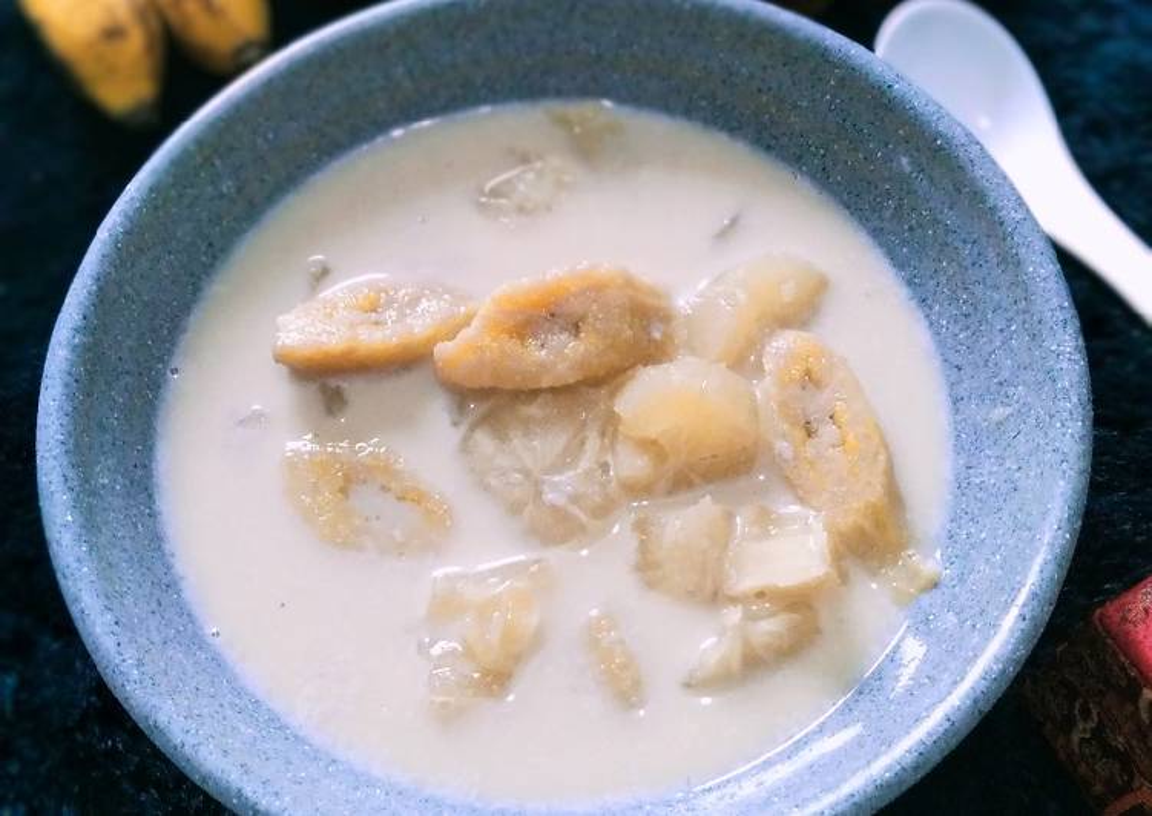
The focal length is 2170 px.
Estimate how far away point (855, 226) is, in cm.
42.4
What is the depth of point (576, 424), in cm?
39.1
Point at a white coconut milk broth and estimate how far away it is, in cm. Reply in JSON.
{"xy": [379, 597], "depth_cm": 38.5}
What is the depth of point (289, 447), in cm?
40.1
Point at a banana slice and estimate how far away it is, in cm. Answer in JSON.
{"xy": [557, 332], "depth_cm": 39.3}
